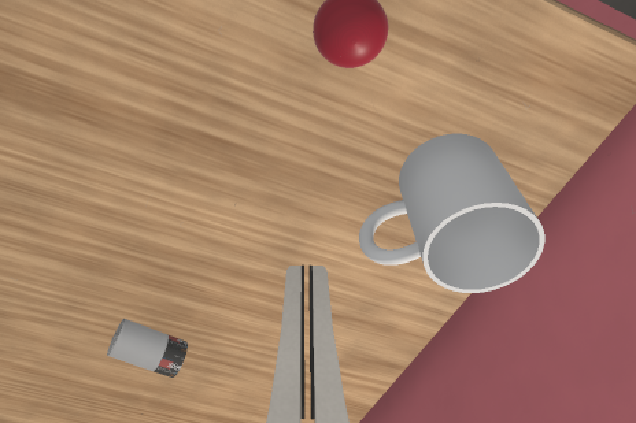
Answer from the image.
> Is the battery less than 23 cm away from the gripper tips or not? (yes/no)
No.
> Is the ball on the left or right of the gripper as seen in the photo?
right
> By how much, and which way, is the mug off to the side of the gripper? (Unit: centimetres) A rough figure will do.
12 right
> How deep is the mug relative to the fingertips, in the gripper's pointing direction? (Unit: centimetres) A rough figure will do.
19
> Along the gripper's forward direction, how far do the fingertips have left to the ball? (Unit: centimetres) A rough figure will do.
18
